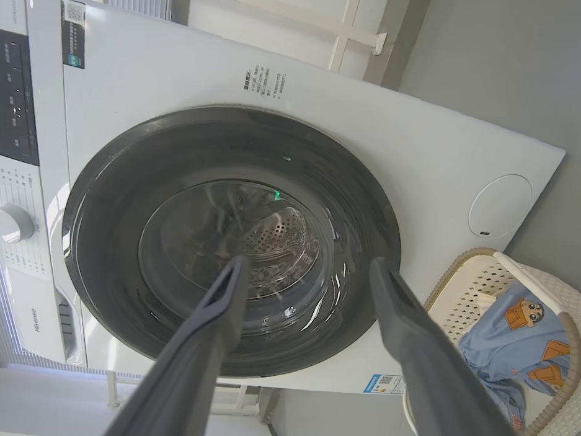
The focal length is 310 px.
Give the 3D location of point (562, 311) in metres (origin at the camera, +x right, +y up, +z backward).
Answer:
(0.268, -0.092, -0.286)

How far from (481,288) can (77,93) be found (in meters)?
0.598

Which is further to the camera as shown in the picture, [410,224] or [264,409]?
[264,409]

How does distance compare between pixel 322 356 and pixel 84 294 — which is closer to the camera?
pixel 84 294

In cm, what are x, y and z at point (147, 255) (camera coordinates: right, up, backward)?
(-21.0, -5.5, -45.8)

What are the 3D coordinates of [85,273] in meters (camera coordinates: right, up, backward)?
(-0.275, -0.075, -0.417)

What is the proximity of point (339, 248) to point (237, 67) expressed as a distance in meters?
0.266

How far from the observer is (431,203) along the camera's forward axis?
433 millimetres

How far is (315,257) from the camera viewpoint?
496 mm

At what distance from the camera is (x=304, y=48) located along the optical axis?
1.117 meters

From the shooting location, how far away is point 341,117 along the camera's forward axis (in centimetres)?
36.7

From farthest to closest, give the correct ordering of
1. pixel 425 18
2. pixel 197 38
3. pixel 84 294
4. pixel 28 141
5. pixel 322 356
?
1. pixel 425 18
2. pixel 322 356
3. pixel 84 294
4. pixel 28 141
5. pixel 197 38

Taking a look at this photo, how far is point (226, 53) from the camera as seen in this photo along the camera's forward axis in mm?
326

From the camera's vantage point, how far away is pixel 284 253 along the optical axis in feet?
1.679

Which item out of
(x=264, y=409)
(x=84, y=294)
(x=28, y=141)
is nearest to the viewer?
(x=28, y=141)

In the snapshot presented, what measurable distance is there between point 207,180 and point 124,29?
0.182 m

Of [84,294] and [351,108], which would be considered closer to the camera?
[351,108]

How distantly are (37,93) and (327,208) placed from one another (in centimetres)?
36.9

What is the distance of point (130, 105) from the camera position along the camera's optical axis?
35.2cm

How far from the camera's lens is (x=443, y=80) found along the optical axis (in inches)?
31.11

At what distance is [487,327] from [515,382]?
117 millimetres

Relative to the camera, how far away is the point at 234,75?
337mm

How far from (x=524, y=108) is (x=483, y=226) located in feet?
0.825
